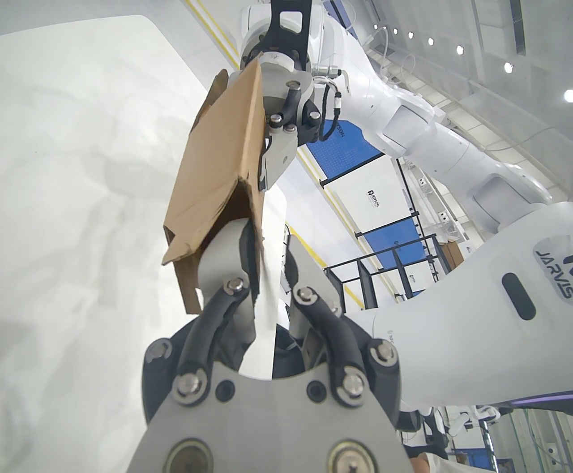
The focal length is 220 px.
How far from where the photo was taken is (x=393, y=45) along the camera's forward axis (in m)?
4.870

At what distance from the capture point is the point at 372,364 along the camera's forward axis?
0.067 m

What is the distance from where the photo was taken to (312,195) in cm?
299.2

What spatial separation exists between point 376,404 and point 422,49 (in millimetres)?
7142

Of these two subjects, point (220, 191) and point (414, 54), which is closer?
point (220, 191)

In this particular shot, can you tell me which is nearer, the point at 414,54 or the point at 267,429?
the point at 267,429

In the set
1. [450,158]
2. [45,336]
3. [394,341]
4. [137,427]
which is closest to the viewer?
[45,336]

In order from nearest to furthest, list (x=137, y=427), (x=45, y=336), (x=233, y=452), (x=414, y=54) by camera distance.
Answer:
(x=233, y=452)
(x=45, y=336)
(x=137, y=427)
(x=414, y=54)

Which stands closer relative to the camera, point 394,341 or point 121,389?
point 121,389

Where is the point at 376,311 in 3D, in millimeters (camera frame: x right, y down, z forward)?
(249, 174, 513)

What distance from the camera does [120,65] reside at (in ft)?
1.104

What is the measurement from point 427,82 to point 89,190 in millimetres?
6938

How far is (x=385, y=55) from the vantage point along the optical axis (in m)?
4.896

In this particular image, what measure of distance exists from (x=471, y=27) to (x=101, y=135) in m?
5.813

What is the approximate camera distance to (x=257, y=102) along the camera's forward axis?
0.115m

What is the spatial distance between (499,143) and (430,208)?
6.203 ft

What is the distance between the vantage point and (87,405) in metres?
0.175

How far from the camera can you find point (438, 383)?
1.176 ft

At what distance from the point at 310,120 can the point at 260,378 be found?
1.314 feet

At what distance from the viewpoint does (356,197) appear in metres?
3.650

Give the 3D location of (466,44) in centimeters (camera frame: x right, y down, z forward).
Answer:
(353.9, -358.8, 345.9)

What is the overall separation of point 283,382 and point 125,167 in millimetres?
345

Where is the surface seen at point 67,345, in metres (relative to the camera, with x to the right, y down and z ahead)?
(-0.188, 0.096, 0.181)
